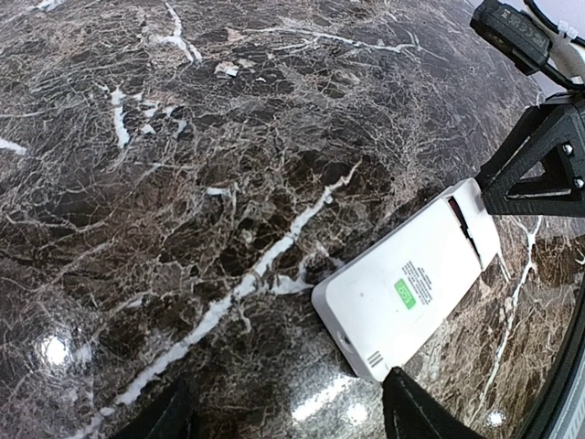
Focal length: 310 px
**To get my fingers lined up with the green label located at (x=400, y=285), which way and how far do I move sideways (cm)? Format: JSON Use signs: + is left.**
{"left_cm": -5.2}

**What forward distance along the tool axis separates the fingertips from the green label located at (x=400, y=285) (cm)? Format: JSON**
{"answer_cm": 5.4}

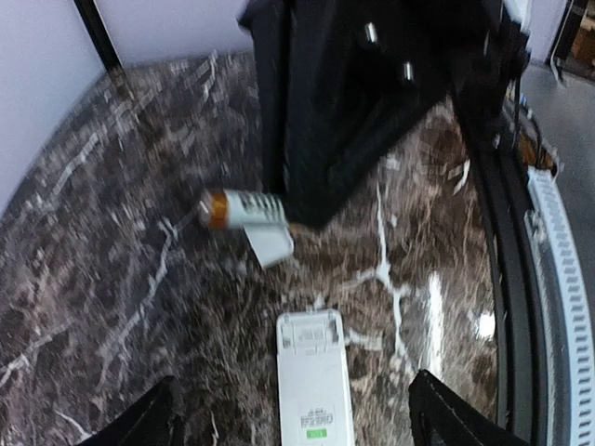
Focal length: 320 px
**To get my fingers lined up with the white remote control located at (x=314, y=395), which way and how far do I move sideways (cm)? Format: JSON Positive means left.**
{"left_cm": -1.6}

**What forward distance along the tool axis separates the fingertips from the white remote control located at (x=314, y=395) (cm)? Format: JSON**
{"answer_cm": 8.4}

